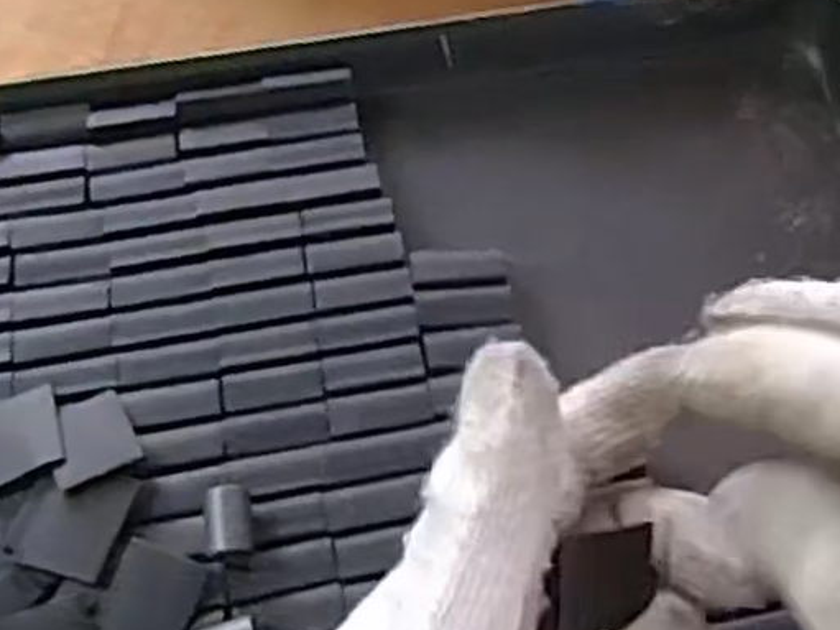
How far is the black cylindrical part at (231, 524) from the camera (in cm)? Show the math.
Endpoints: (228, 483), (228, 555)
Real size ~ 2.2 cm
Size in pixels = 555 - 483 = 72 px
Focal length ~ 1150 px
Depth = focal length * real size / size in pixels = 1150 * 2.2 / 72 = 35.1 cm
